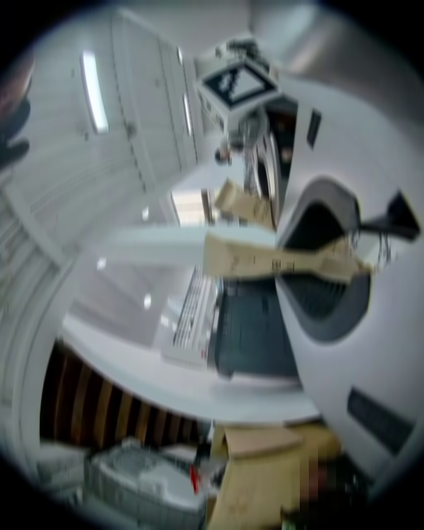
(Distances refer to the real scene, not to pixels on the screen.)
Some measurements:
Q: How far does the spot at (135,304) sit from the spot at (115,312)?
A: approximately 1.02 meters
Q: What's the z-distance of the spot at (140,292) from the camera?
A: approximately 4.86 meters
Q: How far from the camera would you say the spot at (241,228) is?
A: approximately 0.75 meters
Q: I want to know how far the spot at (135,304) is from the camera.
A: approximately 4.60 meters
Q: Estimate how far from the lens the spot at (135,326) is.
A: approximately 4.43 meters
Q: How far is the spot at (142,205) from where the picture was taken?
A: approximately 1.66 meters
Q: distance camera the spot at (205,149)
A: approximately 3.88 meters
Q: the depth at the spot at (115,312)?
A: approximately 3.60 meters
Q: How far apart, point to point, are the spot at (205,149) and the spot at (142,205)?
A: approximately 4.36 meters
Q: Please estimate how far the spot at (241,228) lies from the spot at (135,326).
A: approximately 5.69 meters
